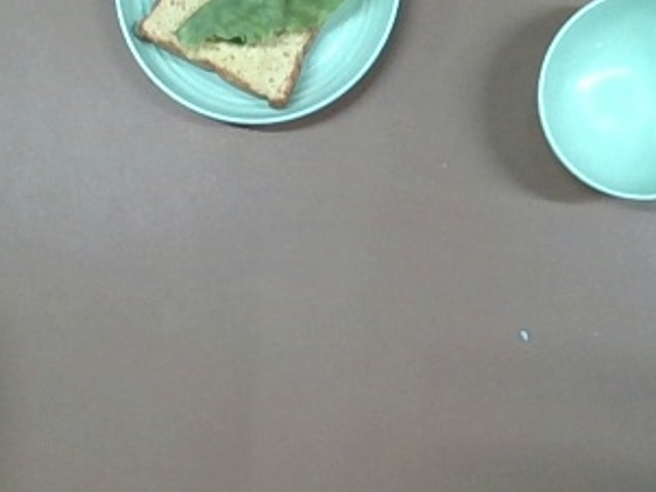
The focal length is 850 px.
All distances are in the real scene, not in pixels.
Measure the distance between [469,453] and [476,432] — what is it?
0.055ft

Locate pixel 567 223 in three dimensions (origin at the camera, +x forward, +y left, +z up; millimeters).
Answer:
(608, -169, 16)

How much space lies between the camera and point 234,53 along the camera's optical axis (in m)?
0.592

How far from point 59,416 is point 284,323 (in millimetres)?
184

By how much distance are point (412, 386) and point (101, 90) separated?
314 mm

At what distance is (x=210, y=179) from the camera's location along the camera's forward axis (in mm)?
617

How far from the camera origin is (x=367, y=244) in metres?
0.613

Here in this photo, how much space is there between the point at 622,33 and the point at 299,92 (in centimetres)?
22.2

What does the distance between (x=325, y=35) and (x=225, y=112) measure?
0.291 ft

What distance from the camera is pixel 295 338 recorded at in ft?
2.017

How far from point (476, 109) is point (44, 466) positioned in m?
0.414

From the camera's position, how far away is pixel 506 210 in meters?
0.610

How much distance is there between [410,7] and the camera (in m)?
0.612

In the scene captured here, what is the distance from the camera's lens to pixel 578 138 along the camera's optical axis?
23.43 inches

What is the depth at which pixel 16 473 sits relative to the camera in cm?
62.2

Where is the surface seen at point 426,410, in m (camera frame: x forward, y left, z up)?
(0.612, -0.071, -0.120)

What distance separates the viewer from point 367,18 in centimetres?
60.0

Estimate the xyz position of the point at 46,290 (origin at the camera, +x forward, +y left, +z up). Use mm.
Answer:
(621, 210, -33)
